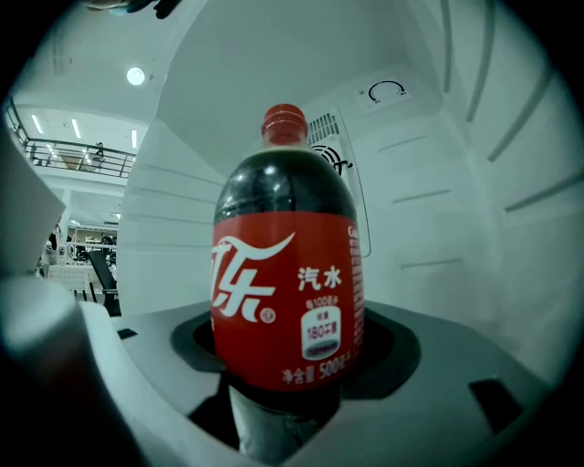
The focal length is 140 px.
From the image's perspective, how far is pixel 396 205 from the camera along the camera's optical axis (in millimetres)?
106

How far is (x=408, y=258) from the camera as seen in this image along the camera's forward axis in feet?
0.323

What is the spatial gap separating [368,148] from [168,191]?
291mm

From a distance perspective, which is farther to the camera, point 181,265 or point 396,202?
point 181,265

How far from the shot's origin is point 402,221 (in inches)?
4.05

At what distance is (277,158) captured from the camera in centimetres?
6.7

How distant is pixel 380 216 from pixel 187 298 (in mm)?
301

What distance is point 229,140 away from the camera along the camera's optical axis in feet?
0.799

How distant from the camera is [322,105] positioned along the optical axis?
0.511ft

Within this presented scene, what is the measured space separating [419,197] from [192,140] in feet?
1.138

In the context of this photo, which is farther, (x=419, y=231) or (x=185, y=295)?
(x=185, y=295)

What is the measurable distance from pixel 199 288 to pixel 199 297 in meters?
0.017

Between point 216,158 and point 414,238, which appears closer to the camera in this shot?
point 414,238

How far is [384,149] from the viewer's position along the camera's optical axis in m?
0.111

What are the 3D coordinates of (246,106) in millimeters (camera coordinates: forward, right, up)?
(173, -75, 201)

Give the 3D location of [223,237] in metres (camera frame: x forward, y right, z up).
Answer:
(0.061, -0.033, -0.004)

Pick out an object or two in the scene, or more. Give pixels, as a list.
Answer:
- round fan vent (328, 150)
- open white-walled fridge (447, 183)

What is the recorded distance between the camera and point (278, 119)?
0.272ft
